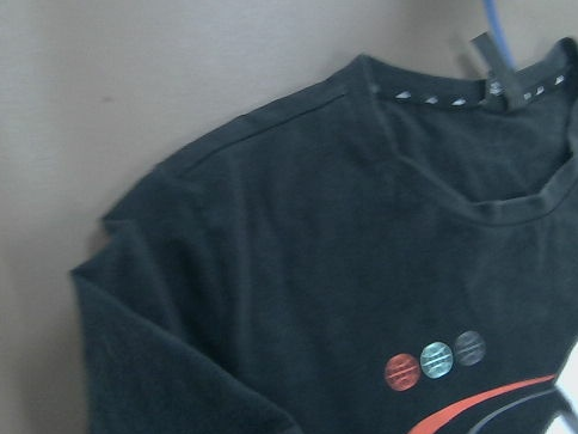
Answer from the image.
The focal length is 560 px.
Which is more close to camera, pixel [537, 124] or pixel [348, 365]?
Pixel [348, 365]
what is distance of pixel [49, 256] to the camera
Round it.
25 centimetres
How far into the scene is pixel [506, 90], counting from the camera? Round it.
37 centimetres
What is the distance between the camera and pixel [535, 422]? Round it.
32 centimetres
